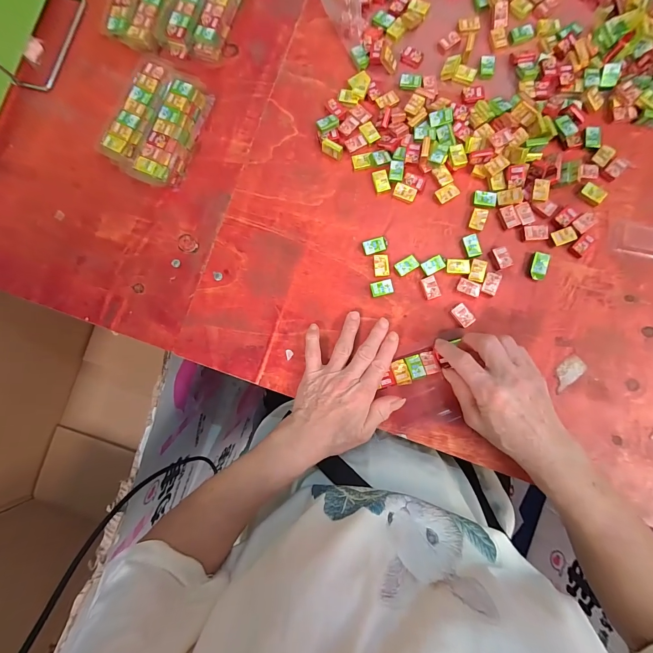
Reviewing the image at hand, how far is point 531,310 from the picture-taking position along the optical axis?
360mm

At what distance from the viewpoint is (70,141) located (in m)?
0.432

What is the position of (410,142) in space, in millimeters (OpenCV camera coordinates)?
(101, -222, 378)

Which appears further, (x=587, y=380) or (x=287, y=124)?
(x=287, y=124)

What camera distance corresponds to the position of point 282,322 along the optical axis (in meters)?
0.378

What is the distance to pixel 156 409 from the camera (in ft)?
1.437

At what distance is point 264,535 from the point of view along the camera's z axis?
31.0cm

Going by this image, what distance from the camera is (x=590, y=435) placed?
0.341 meters

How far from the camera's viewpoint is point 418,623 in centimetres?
19.9

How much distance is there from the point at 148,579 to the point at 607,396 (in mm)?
475

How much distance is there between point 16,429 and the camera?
68.3 centimetres

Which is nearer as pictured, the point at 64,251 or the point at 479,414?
the point at 479,414

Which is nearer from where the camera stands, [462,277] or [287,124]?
[462,277]

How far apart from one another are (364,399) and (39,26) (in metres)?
0.672

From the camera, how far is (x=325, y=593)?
20.8 centimetres

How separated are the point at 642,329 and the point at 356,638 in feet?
1.366

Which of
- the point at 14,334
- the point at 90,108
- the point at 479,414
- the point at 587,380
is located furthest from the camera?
the point at 14,334

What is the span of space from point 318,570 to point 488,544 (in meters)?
0.158

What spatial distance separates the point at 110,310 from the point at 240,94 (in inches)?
12.93

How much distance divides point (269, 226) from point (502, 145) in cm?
28.8

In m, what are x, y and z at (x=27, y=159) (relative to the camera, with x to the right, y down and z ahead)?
(-0.414, -0.231, 0.434)

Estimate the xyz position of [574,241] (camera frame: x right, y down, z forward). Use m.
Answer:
(0.284, -0.097, 0.359)

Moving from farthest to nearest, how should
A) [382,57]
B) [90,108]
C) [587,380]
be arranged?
[90,108], [382,57], [587,380]
